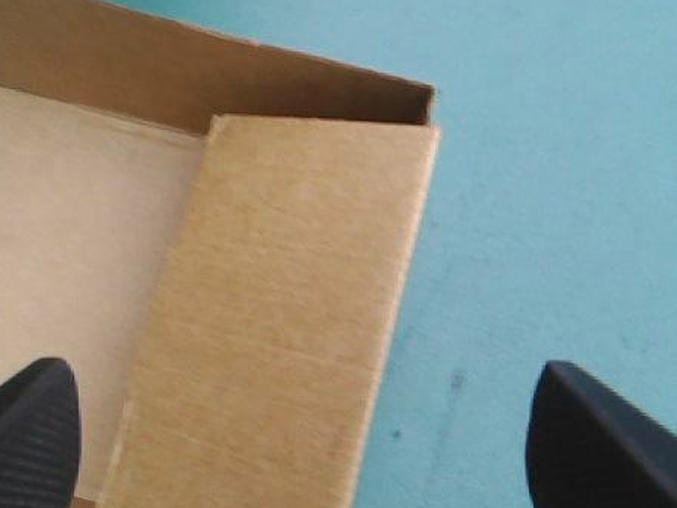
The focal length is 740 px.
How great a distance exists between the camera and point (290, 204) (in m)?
0.251

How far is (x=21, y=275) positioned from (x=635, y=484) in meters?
0.304

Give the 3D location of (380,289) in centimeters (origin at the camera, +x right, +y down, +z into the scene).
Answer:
(1.2, 1.1, 22.7)

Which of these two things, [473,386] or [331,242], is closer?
[331,242]

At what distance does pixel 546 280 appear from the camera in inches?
14.53

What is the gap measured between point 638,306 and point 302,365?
210mm

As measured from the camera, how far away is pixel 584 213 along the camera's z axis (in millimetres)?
376

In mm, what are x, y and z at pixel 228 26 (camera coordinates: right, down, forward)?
(-55, -115, 370)

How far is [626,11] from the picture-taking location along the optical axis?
39.3 cm

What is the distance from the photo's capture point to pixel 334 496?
214 mm

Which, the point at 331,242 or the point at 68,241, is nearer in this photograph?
the point at 331,242

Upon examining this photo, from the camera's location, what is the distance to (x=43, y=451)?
105 millimetres

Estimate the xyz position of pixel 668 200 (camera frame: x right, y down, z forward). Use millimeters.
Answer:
(163, -27, 381)

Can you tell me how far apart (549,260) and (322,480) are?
197 millimetres

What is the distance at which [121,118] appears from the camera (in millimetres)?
351

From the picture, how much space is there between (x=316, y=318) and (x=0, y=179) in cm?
19.4

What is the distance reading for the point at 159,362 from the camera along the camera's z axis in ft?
0.828

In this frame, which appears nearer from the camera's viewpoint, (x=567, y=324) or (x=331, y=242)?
(x=331, y=242)

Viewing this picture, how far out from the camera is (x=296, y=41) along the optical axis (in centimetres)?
37.3

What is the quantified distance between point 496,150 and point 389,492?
171 mm

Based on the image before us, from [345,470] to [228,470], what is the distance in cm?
3.8
